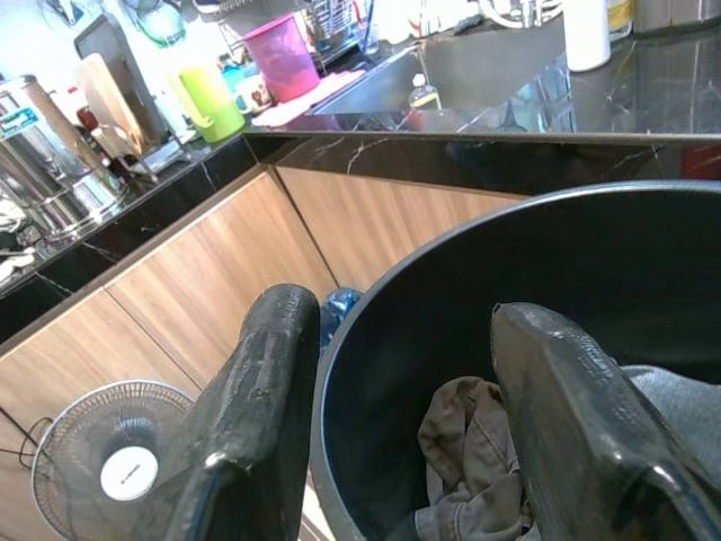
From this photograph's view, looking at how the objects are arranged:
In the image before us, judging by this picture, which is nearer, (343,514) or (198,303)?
(343,514)

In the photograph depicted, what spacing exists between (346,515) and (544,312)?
15.6cm

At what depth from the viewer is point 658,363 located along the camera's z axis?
36.0 cm

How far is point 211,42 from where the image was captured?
134.0 centimetres

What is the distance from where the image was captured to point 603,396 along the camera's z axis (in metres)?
0.064

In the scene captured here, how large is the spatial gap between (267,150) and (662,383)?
0.949 metres

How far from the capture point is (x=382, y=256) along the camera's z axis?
42.74 inches

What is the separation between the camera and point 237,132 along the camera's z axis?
1.100 m

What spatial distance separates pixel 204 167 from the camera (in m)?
1.083

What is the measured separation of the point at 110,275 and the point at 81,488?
48.9 cm

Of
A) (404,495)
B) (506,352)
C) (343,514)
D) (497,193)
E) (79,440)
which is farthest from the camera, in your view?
(79,440)

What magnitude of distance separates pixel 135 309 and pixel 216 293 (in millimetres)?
208

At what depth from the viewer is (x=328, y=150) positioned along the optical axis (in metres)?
0.932

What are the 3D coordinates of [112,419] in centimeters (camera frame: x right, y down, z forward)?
(-59.7, 34.0, 102.8)

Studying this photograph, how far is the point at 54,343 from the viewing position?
3.533ft

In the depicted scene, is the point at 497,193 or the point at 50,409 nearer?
the point at 497,193

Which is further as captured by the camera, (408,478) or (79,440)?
(79,440)

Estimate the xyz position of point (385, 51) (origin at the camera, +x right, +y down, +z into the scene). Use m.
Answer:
(0.029, -0.547, 1.139)

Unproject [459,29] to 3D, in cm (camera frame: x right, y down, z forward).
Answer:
(19.5, -55.5, 105.4)

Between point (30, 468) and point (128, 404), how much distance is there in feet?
1.003

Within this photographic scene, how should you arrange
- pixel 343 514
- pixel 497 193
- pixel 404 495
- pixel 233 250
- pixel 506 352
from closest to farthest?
pixel 506 352, pixel 343 514, pixel 404 495, pixel 497 193, pixel 233 250

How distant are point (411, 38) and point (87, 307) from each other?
1.044m

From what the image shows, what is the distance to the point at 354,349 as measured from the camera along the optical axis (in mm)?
309
